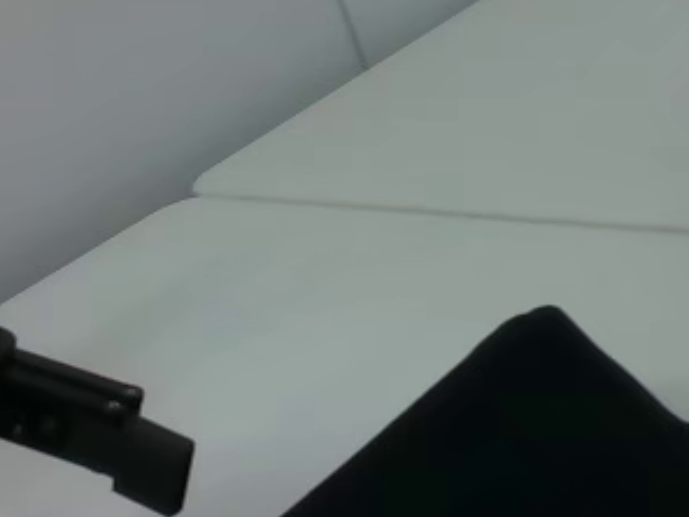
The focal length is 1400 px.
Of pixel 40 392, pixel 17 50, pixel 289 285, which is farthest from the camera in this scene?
pixel 17 50

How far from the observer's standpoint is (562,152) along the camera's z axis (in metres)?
0.721

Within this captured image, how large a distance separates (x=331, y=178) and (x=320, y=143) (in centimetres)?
7.9

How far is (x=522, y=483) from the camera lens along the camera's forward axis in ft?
1.421

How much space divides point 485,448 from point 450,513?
31 millimetres

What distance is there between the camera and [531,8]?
1.008 metres

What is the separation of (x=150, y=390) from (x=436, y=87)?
0.354m

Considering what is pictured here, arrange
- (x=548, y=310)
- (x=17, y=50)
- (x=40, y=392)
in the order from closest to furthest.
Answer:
(x=40, y=392) < (x=548, y=310) < (x=17, y=50)

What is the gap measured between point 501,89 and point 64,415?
0.499m

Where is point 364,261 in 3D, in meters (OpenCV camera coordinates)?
(0.010, 0.002, 0.693)

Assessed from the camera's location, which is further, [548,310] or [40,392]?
[548,310]

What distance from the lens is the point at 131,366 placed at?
27.00 inches

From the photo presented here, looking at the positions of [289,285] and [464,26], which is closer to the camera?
[289,285]

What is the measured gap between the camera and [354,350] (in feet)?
1.977

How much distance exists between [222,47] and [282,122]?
0.072m

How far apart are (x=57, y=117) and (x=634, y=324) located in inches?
19.26

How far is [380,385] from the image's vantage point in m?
0.563

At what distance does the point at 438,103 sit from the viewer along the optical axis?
88.7 centimetres

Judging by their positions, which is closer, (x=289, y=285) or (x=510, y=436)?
(x=510, y=436)

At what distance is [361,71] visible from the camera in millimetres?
1051

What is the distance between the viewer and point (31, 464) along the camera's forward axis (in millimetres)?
625

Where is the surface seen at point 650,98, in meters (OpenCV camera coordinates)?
(0.162, -0.085, 0.742)

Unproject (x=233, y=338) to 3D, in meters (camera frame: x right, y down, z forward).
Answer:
(-0.052, 0.038, 0.667)
